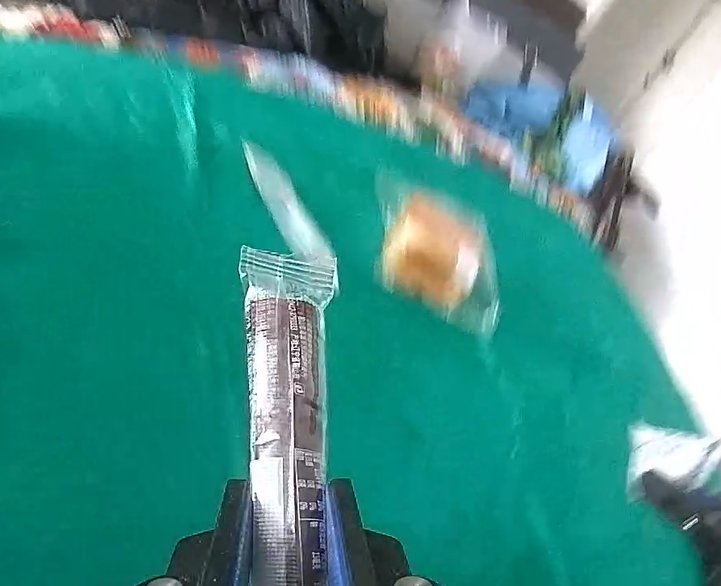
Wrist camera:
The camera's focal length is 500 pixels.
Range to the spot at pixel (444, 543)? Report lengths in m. 0.254 m
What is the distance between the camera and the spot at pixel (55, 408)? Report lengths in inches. 7.5 in
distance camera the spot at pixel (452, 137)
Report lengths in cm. 107.8 cm
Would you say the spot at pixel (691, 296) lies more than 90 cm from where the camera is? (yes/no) Yes
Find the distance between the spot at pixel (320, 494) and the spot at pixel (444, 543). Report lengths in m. 0.181 m
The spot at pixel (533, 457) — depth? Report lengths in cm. 34.8 cm
